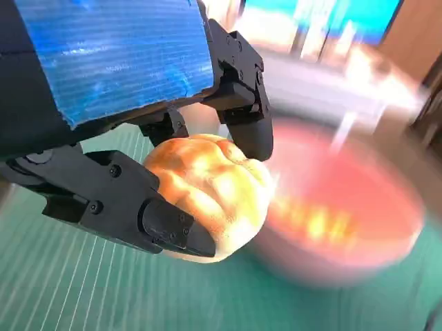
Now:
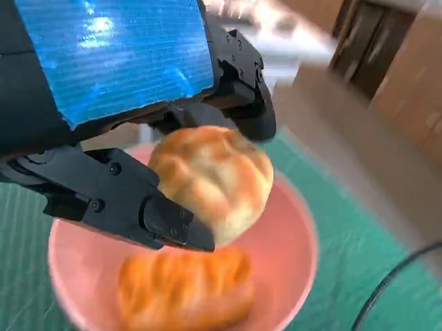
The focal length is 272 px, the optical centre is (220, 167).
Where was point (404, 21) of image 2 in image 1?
out of view
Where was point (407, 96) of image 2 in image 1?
out of view
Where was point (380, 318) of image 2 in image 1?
out of view
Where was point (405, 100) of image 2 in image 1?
out of view
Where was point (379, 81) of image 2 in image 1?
out of view
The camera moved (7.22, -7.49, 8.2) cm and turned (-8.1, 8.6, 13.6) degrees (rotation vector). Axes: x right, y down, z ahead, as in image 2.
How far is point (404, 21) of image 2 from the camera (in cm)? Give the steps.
Same point in image 1: out of view, so can't triangulate
Depth by eye ≈ 208.3 cm
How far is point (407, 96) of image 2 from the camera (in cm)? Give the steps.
Same point in image 1: out of view, so can't triangulate
Depth by eye ≈ 201.8 cm
